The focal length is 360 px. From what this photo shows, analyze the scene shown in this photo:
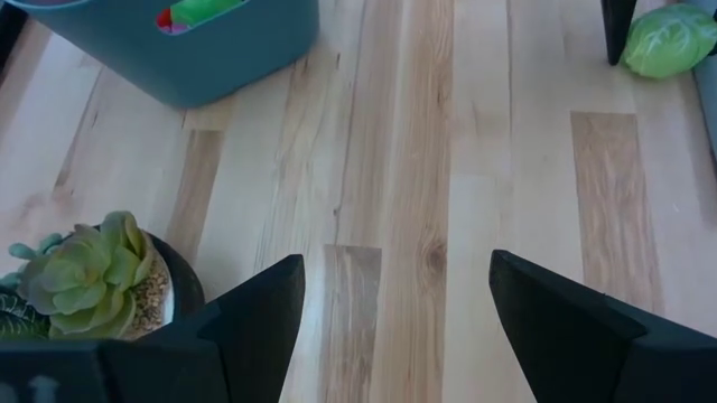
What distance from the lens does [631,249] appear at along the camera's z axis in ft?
0.78

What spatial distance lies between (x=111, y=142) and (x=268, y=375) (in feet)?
0.98

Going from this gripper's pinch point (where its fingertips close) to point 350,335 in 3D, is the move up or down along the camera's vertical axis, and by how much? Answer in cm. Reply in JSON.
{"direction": "down", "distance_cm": 6.4}

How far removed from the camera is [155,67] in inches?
9.30

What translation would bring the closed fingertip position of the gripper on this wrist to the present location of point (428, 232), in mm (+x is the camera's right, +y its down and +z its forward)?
(36, -1, 141)

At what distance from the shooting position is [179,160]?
0.28m

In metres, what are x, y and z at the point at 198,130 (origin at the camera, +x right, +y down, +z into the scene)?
(-0.132, -0.061, 0.292)

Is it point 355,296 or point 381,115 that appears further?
point 381,115

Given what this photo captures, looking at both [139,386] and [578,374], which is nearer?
[139,386]

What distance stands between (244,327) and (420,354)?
0.18m

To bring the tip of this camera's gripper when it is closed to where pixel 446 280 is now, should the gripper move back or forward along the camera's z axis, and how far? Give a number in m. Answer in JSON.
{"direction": "forward", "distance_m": 0.130}

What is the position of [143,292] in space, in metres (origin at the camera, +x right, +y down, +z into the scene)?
(-0.112, 0.045, 0.185)

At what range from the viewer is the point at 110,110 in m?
0.30

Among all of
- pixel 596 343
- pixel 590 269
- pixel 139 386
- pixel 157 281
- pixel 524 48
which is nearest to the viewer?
pixel 139 386

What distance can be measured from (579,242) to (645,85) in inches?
5.51

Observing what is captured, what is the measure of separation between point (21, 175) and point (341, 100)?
266 millimetres

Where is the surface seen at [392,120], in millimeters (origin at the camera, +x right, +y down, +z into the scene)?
(24, -66, 281)

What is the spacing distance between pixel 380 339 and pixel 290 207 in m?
0.11

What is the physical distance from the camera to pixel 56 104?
0.31m

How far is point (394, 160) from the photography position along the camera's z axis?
270 millimetres

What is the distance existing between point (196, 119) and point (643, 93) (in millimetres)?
349

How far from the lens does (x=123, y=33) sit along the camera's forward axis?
203mm

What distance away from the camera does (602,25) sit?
0.966ft

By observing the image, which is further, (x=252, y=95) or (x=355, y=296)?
(x=252, y=95)

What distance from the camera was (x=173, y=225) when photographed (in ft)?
0.88

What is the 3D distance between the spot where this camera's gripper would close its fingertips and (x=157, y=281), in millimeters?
143

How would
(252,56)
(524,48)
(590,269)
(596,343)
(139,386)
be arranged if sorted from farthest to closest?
(524,48), (252,56), (590,269), (596,343), (139,386)
